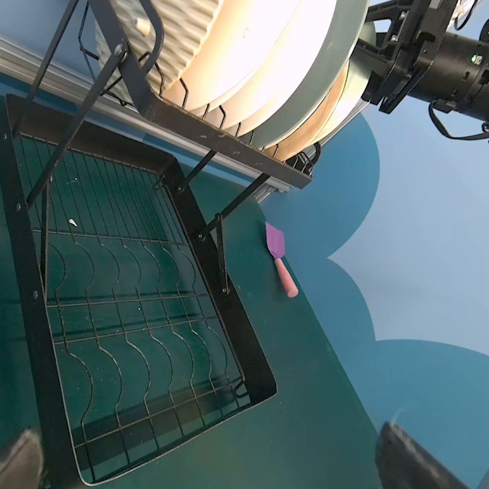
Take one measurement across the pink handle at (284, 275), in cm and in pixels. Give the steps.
Real size ≈ 8.8 cm
Edges: (276, 258), (294, 296)
Size in the image = √((294 − 276)² + (296 − 258)²) = 42 px
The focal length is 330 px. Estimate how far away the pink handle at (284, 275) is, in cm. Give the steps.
Depth = focal length × real size / size in the image = 330 × 8.8 / 42 = 69.1 cm
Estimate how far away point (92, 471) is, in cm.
30.0
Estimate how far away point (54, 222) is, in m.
0.41
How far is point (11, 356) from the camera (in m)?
0.31
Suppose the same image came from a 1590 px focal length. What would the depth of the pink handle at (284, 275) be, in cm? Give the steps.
Depth = focal length × real size / size in the image = 1590 × 8.8 / 42 = 333.1 cm
